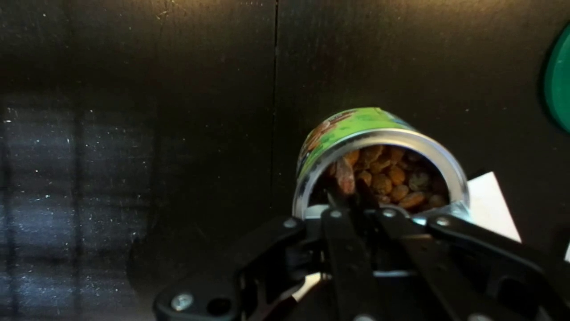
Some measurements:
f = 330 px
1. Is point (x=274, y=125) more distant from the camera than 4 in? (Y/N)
Y
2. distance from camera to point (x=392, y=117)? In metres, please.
It's roughly 0.179 m from the lens.
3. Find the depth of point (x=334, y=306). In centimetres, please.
The depth is 7.5 cm.
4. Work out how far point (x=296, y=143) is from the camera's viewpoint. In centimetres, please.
About 21.5 cm.
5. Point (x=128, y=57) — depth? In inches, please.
About 8.0 in.
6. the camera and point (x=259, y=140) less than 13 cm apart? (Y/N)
N
